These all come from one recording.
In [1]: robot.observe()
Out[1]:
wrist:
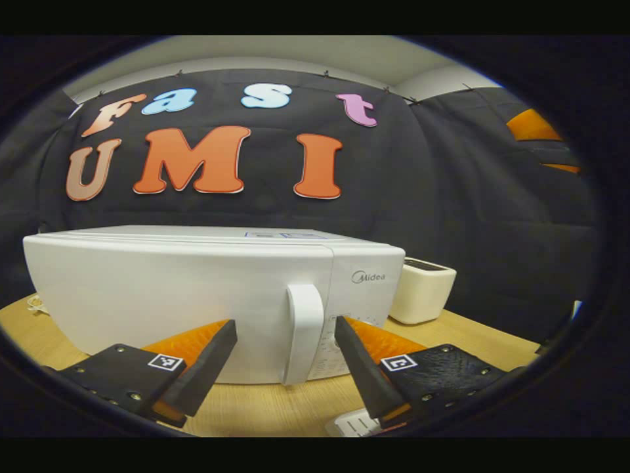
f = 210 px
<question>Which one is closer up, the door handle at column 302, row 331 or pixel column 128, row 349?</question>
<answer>Pixel column 128, row 349.</answer>
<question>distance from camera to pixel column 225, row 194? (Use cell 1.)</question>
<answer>0.615 m.</answer>
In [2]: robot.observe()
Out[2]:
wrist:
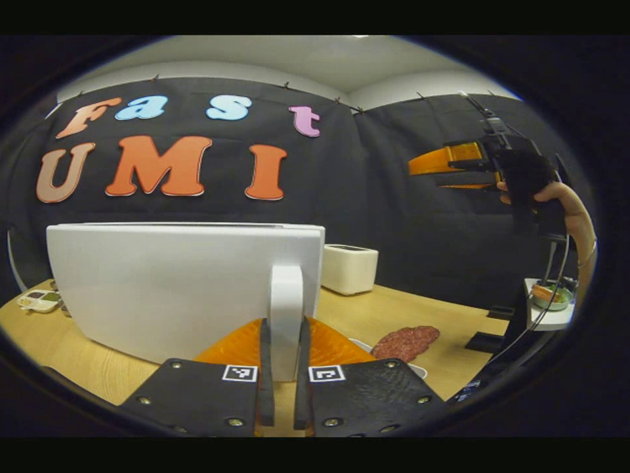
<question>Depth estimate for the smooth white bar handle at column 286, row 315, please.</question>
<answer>0.118 m.</answer>
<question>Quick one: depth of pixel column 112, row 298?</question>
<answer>0.110 m.</answer>
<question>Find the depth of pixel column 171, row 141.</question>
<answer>0.577 m.</answer>
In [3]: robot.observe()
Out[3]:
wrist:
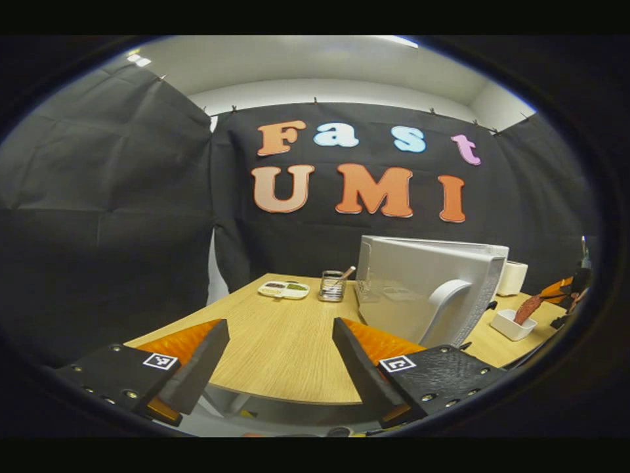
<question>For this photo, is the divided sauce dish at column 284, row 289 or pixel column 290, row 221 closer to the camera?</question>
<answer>The divided sauce dish at column 284, row 289.</answer>
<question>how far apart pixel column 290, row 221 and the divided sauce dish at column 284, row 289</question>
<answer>0.449 m.</answer>
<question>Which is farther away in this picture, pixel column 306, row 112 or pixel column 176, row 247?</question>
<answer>Pixel column 306, row 112.</answer>
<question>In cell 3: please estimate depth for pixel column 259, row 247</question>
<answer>1.114 m.</answer>
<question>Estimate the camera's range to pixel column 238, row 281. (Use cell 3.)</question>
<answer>1.152 m.</answer>
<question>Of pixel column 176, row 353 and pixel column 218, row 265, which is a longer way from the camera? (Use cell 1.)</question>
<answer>Pixel column 218, row 265.</answer>
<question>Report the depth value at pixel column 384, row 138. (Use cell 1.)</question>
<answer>0.616 m.</answer>
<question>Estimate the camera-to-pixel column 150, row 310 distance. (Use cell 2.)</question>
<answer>0.120 m.</answer>
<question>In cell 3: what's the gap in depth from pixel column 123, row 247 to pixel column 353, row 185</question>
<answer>0.479 m.</answer>
